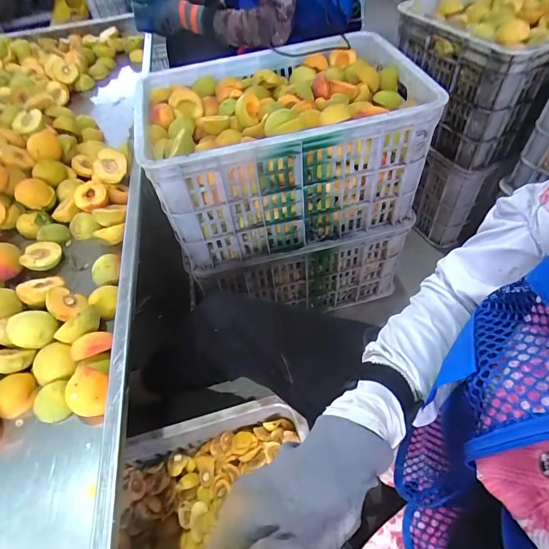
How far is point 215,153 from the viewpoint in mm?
556

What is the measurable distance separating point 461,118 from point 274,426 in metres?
0.751

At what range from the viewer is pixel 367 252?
0.837 metres

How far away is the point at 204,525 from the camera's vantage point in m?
0.549

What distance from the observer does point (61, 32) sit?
3.561 feet

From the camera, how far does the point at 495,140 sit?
0.815m

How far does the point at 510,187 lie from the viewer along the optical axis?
0.820 meters

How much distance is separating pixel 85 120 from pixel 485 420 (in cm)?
92.5

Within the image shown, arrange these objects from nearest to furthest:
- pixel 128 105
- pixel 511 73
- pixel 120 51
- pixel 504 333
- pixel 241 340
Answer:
pixel 504 333, pixel 241 340, pixel 511 73, pixel 128 105, pixel 120 51

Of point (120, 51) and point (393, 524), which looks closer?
point (393, 524)

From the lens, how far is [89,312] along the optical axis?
0.512 m

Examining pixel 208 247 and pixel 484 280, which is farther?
pixel 208 247

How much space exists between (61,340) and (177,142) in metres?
0.344

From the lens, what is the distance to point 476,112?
0.754 meters

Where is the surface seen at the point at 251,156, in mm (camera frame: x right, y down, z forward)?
(-36, -185, 577)

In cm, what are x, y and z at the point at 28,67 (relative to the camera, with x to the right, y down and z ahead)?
(-67.6, -56.7, 100.8)

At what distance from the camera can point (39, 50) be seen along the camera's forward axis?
108.4 centimetres

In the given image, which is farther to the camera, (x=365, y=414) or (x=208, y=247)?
(x=208, y=247)

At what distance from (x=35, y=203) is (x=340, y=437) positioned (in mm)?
680

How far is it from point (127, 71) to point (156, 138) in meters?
0.442

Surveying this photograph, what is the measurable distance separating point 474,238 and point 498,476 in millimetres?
186

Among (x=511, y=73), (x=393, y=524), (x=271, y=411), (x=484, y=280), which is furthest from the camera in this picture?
(x=511, y=73)

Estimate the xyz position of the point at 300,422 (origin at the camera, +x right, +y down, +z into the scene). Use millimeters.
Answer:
(40, 224, 555)
